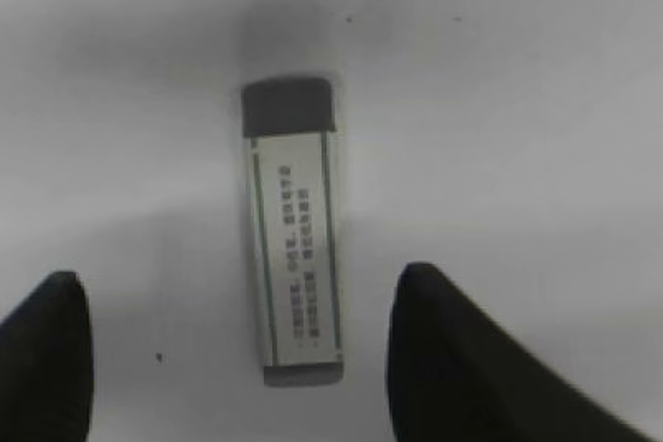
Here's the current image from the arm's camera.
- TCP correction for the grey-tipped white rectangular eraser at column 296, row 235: right: 0.9 cm / up: 0.2 cm
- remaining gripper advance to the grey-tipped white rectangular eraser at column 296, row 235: 2.7 cm
